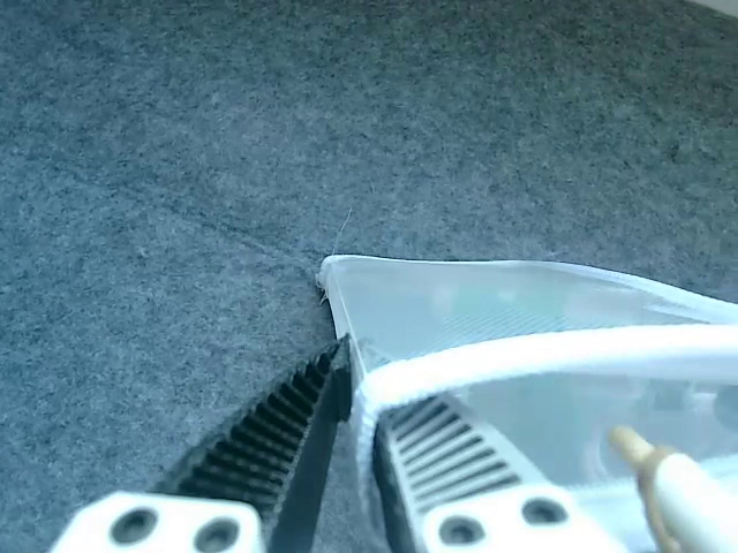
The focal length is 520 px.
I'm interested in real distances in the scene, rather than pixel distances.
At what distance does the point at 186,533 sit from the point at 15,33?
0.39 metres

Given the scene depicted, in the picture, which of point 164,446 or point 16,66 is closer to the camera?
point 164,446

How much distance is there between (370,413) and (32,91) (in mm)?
340

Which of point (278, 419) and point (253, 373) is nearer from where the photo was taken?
point (278, 419)

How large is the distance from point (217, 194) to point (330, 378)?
0.22m

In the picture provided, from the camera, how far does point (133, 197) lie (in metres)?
0.31

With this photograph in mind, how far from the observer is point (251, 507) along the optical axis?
0.270ft

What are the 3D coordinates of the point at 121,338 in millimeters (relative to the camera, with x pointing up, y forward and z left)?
(-34, 284, 134)

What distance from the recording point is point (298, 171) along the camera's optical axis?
32.2 centimetres

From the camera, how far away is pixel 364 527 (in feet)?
0.86

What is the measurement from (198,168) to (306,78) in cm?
9.3

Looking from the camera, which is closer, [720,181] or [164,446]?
[164,446]

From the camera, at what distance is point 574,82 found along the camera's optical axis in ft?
1.17

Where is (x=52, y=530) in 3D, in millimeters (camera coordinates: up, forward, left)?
(-125, 253, 154)

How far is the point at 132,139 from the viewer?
322 mm

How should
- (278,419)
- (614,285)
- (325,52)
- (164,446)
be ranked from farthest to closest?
(325,52), (614,285), (164,446), (278,419)

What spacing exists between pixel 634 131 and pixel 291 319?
0.838ft

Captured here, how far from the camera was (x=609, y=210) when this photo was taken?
326 millimetres

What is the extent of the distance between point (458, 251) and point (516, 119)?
4.08 inches

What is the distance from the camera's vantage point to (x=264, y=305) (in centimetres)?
29.4

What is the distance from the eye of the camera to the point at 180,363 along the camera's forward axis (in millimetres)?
282

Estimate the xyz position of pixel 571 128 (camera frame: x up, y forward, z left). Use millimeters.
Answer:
(96, 344, -133)

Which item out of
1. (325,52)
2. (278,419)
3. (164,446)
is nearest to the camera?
(278,419)
